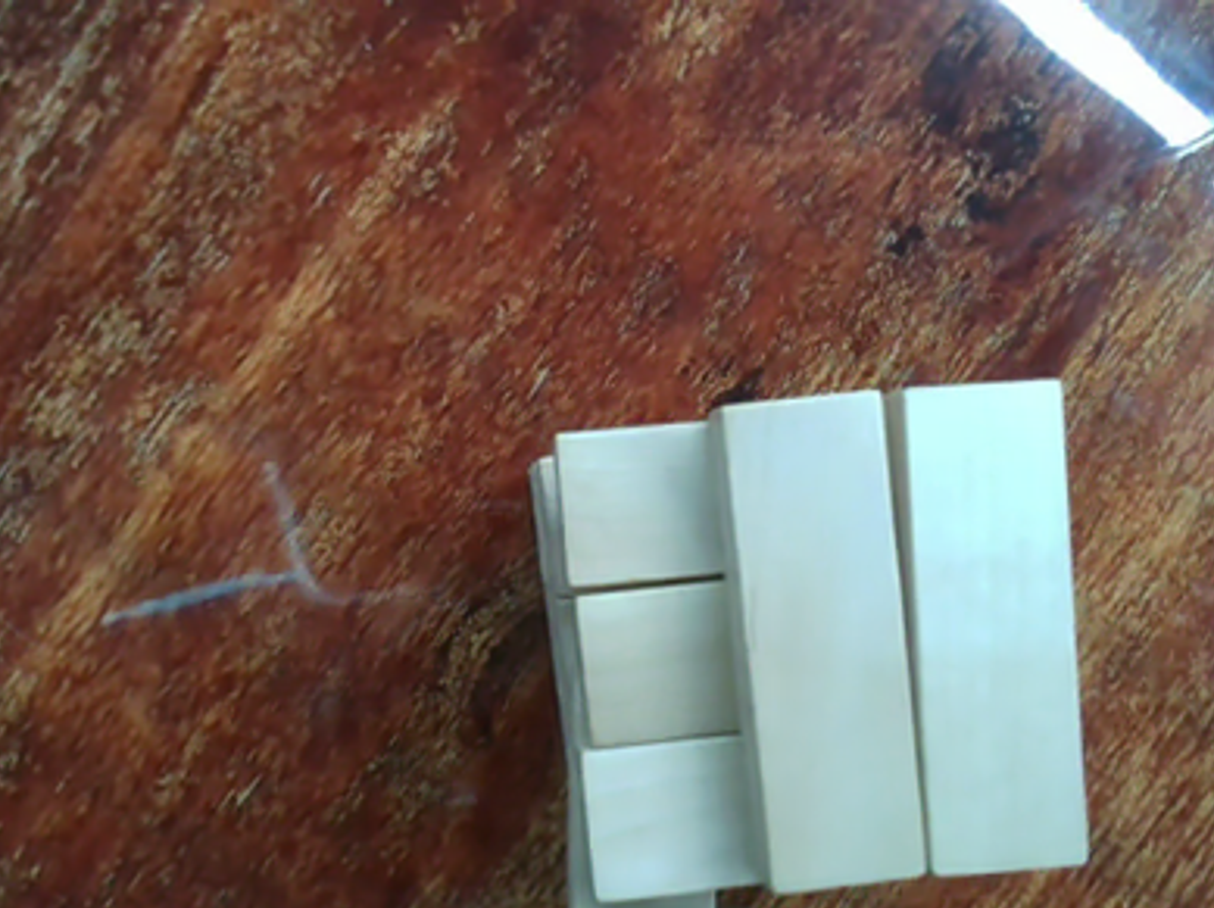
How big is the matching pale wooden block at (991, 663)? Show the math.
Physical span ≈ 7.4 cm
Edges: (974, 388), (1004, 868)
Span in the image = √((1004 - 974)² + (868 - 388)²) = 481 px
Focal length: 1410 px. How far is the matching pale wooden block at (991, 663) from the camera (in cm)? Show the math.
Depth = focal length · physical span / span in the image = 1410 · 7.4 / 481 = 21.7 cm
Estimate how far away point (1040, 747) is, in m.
0.219
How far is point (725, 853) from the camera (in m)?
0.228
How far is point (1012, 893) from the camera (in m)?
0.327
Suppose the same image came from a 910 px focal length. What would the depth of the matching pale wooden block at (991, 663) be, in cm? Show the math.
Depth = focal length · physical span / span in the image = 910 · 7.4 / 481 = 14.0 cm
